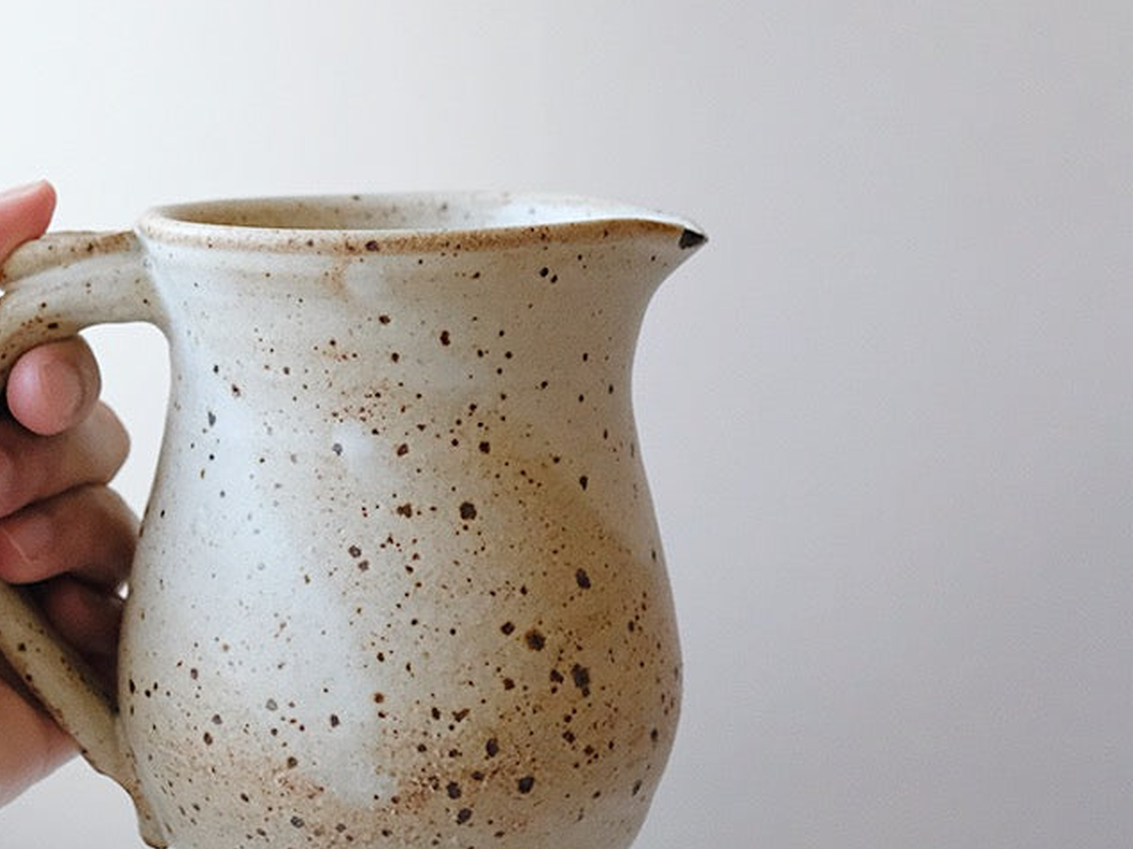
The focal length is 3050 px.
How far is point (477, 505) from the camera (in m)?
0.493
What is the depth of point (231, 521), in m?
0.508
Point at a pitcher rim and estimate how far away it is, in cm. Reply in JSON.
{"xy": [405, 223], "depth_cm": 55.4}
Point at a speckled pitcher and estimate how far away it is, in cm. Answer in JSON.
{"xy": [368, 544], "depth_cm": 49.3}
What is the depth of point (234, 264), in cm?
49.0
